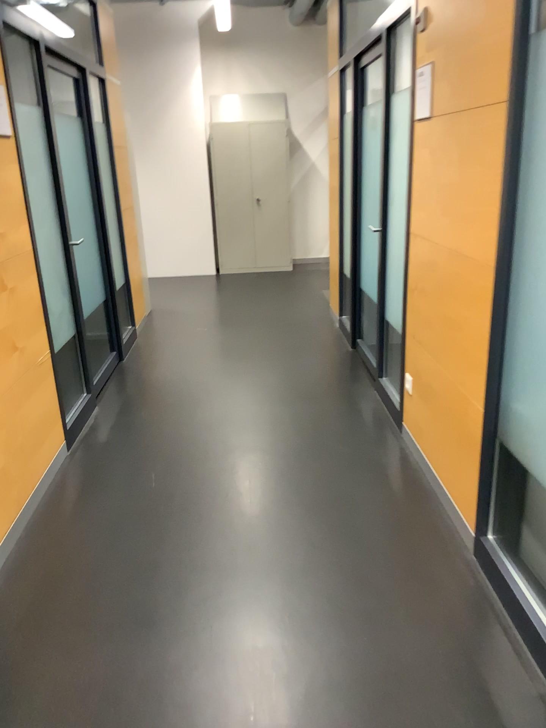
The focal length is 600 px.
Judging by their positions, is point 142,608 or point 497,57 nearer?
point 497,57

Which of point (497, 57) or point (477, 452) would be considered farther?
point (477, 452)

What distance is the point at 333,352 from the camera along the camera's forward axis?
183 inches

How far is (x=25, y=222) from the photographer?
107 inches

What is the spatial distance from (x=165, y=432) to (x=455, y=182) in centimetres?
205

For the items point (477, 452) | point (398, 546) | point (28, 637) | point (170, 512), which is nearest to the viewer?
point (28, 637)

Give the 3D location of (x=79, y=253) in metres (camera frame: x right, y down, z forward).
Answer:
(-1.16, -0.62, 3.63)

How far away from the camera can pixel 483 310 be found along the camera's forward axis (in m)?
2.06

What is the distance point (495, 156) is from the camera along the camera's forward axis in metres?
1.92

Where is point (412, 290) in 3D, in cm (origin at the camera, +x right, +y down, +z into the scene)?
(68, -32, 292)

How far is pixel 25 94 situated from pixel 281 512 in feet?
7.21

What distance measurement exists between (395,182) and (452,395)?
4.67 ft

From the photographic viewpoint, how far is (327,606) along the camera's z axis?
6.71 ft

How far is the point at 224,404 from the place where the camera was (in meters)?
3.76

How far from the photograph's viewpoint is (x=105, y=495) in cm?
277

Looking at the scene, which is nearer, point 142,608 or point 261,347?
point 142,608

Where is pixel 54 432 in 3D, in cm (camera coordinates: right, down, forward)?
(-104, 36, 287)

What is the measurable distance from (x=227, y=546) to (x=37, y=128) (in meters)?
2.17

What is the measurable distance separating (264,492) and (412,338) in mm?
1035

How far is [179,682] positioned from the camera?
5.76 ft

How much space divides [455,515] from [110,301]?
3022 mm

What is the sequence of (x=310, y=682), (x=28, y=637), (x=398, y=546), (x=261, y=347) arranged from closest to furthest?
(x=310, y=682)
(x=28, y=637)
(x=398, y=546)
(x=261, y=347)

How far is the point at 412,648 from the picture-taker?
1.85 m
